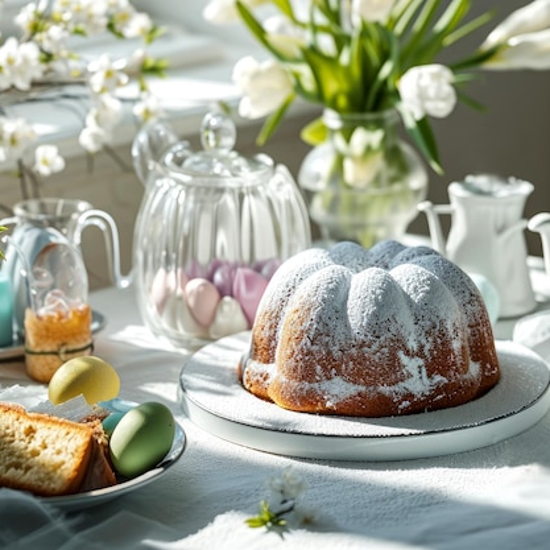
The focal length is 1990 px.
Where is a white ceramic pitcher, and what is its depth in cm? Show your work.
Location: (488, 235)
Edges: (464, 178), (521, 314)
Size in the image = sqrt((521 - 464)^2 + (314 - 178)^2) = 147 px
Actual size: about 13.9 cm
Distance = focal length * actual size / size in the image = 1990 * 13.9 / 147 = 188.2 cm
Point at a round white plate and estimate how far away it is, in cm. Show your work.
Location: (354, 433)
Edges: (185, 409), (544, 414)
Size in the image = sqrt((544 - 185)^2 + (414 - 409)^2) = 359 px
Actual size: about 28.5 cm
Distance = focal length * actual size / size in the image = 1990 * 28.5 / 359 = 158.0 cm
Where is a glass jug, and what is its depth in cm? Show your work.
Location: (211, 235)
Edges: (185, 348), (230, 119)
Size in the image = sqrt((230 - 185)^2 + (348 - 119)^2) = 233 px
Actual size: about 21.6 cm
Distance = focal length * actual size / size in the image = 1990 * 21.6 / 233 = 184.5 cm
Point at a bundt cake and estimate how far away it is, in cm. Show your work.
Location: (371, 334)
Edges: (252, 336), (489, 331)
Size in the image = sqrt((489 - 252)^2 + (336 - 331)^2) = 237 px
Actual size: about 19.0 cm
Distance = focal length * actual size / size in the image = 1990 * 19.0 / 237 = 159.5 cm
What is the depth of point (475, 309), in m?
1.635
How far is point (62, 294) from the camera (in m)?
1.759
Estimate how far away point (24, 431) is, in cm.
149.2
